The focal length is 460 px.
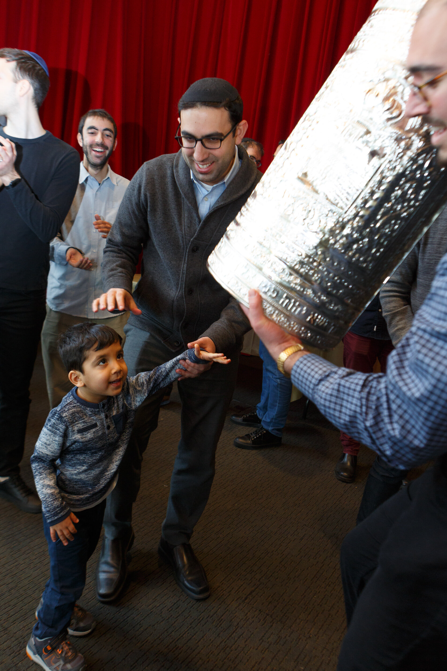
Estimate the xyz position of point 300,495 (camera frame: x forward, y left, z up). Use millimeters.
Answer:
(2172, -367, -761)

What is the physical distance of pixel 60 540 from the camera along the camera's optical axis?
1145 millimetres

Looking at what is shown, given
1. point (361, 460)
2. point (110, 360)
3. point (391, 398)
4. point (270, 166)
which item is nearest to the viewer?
point (391, 398)

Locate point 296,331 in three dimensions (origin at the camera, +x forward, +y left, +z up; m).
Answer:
(0.75, -0.12, 0.01)

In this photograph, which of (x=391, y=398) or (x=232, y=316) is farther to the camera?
(x=232, y=316)

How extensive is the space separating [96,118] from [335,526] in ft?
7.51

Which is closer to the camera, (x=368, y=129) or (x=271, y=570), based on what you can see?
(x=368, y=129)

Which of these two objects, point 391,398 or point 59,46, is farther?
point 59,46

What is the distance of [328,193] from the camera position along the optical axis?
66 centimetres

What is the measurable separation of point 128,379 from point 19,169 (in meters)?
0.86

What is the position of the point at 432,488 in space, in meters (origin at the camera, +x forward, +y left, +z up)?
(0.77, -0.35, -0.26)

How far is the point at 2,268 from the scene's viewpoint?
1.58 meters

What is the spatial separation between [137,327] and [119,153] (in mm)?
2777

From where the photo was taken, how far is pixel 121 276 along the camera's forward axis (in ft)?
4.35

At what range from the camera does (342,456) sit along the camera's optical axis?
8.05ft

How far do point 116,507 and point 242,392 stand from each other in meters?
1.91

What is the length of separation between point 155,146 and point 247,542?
3.40 metres

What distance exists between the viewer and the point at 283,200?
70 centimetres

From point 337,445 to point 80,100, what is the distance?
123 inches

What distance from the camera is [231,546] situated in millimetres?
1768

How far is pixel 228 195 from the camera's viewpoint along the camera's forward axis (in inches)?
51.7

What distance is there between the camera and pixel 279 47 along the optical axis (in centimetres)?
350

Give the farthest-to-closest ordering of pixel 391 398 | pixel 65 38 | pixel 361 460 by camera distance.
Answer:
pixel 65 38 > pixel 361 460 > pixel 391 398
